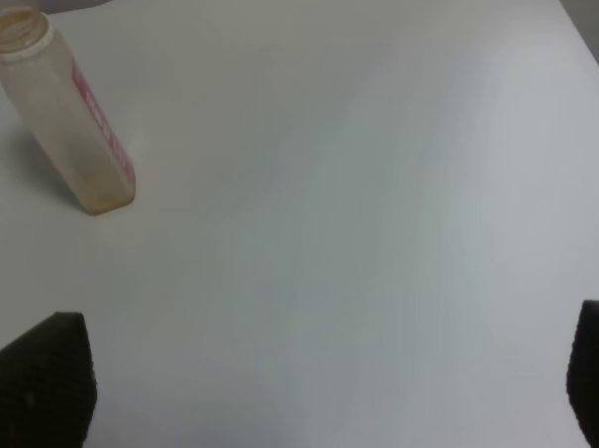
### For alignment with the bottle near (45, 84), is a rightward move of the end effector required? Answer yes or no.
No.

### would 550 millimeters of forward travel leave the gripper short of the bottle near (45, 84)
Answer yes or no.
No.

